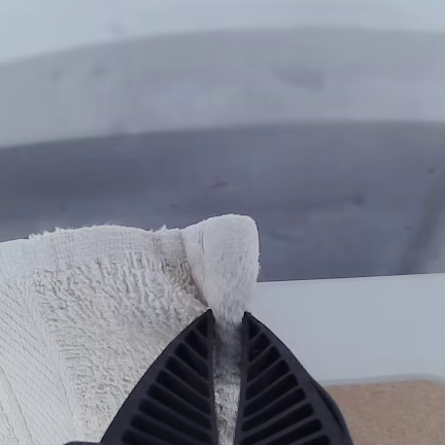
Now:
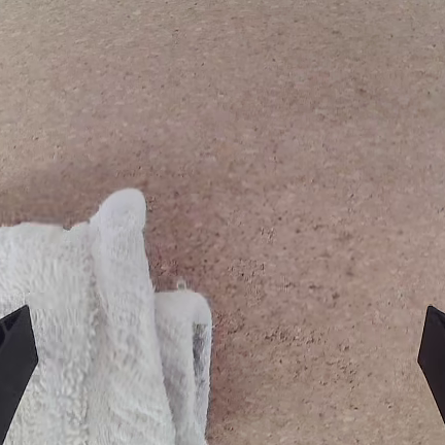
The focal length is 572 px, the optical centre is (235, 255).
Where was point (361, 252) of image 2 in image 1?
out of view
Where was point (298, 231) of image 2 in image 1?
out of view
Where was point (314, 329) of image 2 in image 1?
out of view
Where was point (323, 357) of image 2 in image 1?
out of view
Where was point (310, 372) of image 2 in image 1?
out of view
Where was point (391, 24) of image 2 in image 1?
[427, 439]
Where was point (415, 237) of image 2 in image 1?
out of view
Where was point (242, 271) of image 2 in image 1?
out of view
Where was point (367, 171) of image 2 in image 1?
out of view
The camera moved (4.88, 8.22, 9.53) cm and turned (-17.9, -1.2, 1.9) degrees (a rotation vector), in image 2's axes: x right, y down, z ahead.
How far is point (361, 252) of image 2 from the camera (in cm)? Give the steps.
In image 1: out of view, so can't triangulate
Estimated depth ≈ 16.0 cm
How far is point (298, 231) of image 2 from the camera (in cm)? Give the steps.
In image 1: out of view, so can't triangulate
Estimated depth ≈ 16.2 cm
